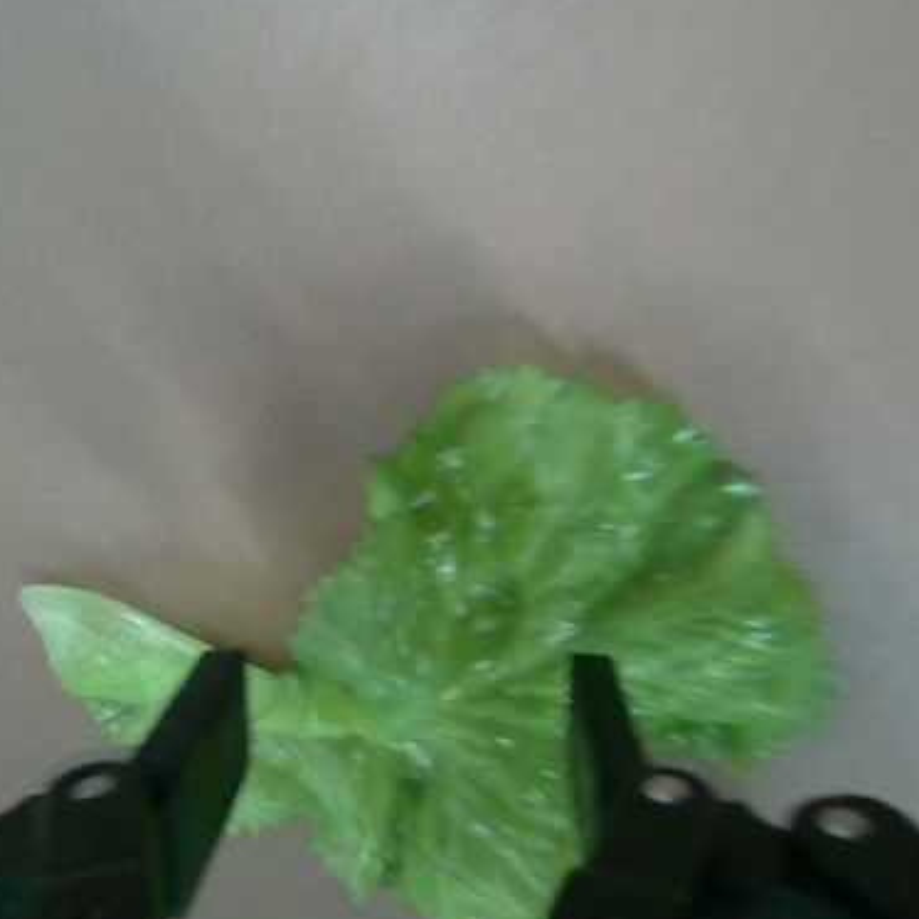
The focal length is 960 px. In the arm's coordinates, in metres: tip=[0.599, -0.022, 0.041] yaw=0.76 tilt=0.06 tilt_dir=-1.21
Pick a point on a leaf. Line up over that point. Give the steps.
Leaf: at (530, 590)
Spot straight below the gripper: (418, 649)
Gap right in the image ≈ 0.024 m
Gap up in the image ≈ 0.013 m
Image right, in the arm's axes = (cos(yaw), sin(yaw)) = (cos(0.76), sin(0.76)) = (0.725, 0.689)
Image up, in the arm's axes = (-sin(yaw), cos(yaw)) = (-0.689, 0.725)
Move = gap right × image right + gap up × image up = 0.024 × (0.725, 0.689) + 0.013 × (-0.689, 0.725) = (0.008, 0.026) m
Goal = tip + move = (0.599, -0.022) + (0.008, 0.026) = (0.607, 0.004) m
Distance to move = √(0.008² + 0.026²) = 0.027 m
Lined up already (within 0.02 m)? 0.027 ≥ 0.02, so no
